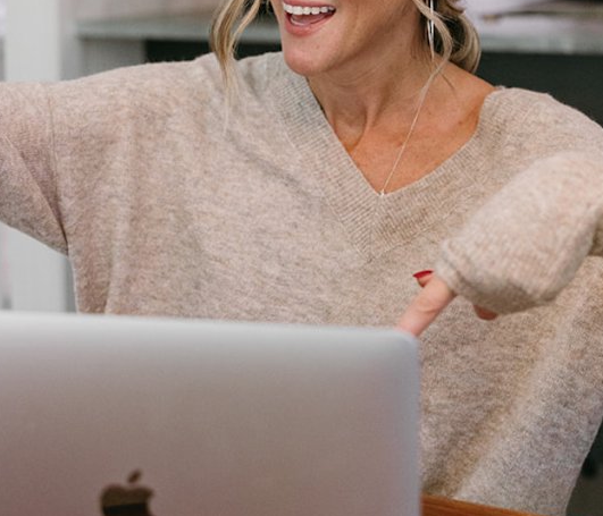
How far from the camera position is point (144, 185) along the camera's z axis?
4.93 ft

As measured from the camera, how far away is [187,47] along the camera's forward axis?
3.24m

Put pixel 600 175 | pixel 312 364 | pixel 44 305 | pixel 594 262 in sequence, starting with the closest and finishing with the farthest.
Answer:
pixel 312 364 < pixel 600 175 < pixel 594 262 < pixel 44 305

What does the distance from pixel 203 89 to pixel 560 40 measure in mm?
1286

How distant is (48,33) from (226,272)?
1862 millimetres

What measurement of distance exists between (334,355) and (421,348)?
0.60m

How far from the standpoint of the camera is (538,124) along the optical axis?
1.37 metres

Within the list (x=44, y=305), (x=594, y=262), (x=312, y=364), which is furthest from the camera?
(x=44, y=305)

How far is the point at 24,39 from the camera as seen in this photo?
3.19m

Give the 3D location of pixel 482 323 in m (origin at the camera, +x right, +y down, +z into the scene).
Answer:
(0.18, 0.06, 1.35)

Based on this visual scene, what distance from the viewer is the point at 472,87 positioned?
146cm

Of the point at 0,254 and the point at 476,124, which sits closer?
the point at 476,124

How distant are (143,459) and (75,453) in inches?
1.6

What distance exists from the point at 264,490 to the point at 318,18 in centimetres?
73

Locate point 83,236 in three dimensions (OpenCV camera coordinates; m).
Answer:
(-0.24, -0.02, 1.51)

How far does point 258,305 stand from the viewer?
56.1 inches

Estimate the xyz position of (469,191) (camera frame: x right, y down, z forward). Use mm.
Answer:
(169, -67, 1381)

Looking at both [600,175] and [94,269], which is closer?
[600,175]

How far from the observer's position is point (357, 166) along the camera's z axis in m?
1.44

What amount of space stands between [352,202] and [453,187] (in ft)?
0.35

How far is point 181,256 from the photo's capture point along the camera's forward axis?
1497mm

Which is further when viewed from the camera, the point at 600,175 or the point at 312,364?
the point at 600,175

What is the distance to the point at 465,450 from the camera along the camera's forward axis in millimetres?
1365
